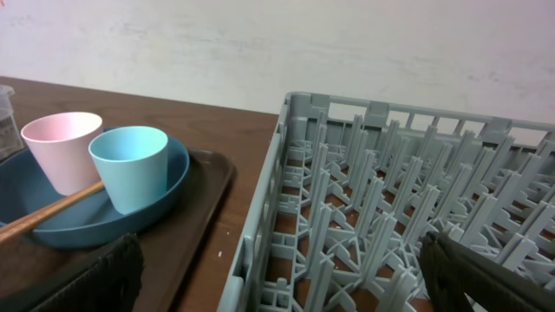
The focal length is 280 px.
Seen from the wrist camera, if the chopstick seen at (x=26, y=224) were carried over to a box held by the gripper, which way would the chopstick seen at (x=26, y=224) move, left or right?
right
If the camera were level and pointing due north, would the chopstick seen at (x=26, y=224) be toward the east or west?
west
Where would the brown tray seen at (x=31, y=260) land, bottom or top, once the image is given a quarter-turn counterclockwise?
bottom
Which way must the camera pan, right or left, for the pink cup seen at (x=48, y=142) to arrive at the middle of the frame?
left
